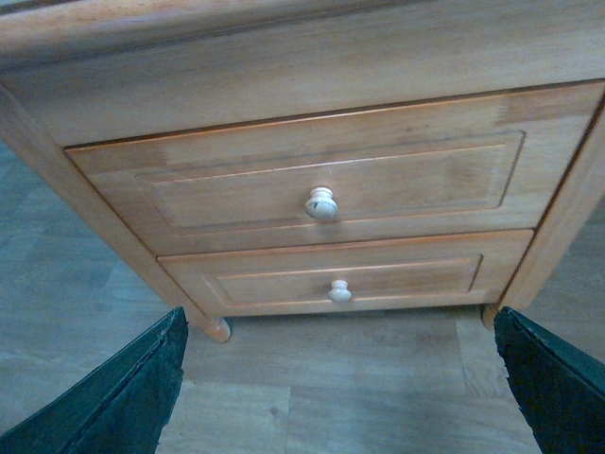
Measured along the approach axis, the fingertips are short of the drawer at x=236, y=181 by 0.198 metres.
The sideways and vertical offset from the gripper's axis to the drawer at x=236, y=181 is 0.060 metres left and 0.043 metres down.
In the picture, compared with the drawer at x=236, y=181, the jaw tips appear lower.
